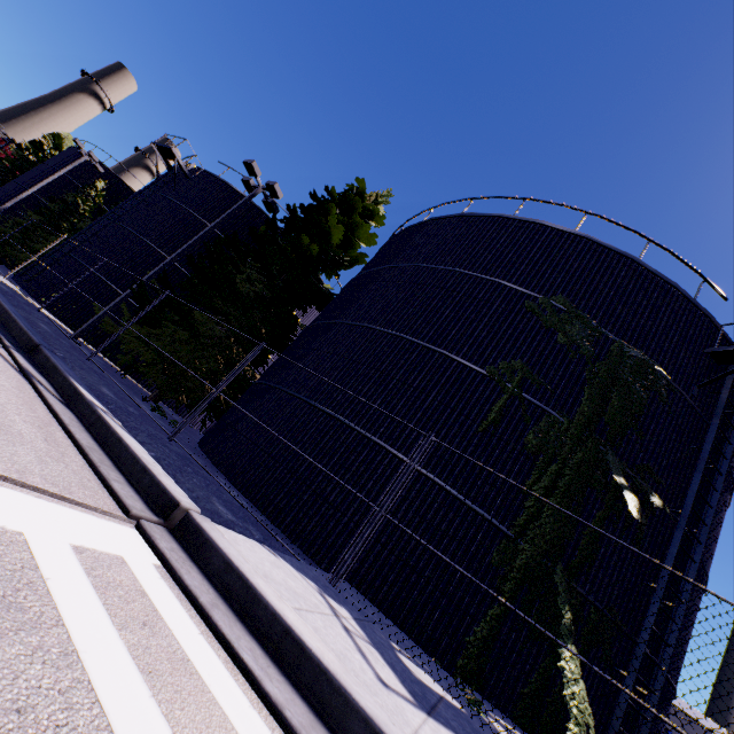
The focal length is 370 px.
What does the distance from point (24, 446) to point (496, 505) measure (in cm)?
807

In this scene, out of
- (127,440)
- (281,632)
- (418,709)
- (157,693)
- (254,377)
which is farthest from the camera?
(254,377)

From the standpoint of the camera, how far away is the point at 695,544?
9070mm

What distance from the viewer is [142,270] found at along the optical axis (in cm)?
2014

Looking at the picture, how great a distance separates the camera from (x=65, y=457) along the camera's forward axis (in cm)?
336

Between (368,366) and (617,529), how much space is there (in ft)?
23.6

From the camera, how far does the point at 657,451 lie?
9.42m

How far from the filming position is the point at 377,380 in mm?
10141

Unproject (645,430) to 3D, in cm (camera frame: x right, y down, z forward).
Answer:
(718, 164, 948)

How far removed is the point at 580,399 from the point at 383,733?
9.03 meters

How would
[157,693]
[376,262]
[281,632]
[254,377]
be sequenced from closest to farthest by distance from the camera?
[157,693], [281,632], [376,262], [254,377]

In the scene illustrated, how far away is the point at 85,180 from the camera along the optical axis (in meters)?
33.4

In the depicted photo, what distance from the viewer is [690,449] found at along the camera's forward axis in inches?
391

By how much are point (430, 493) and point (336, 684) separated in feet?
20.0

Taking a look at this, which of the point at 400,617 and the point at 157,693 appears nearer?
the point at 157,693

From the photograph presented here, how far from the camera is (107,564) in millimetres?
2283

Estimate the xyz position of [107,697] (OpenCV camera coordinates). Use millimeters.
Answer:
(-1025, 1306, 1448)

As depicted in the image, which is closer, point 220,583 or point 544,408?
point 220,583

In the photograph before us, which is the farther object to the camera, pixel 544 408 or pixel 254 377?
pixel 254 377

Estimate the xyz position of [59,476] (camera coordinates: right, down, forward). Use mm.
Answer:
(-2432, 865, 2898)

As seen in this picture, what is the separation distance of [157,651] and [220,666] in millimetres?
476

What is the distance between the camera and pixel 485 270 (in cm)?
1161

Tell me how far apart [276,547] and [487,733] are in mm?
3738
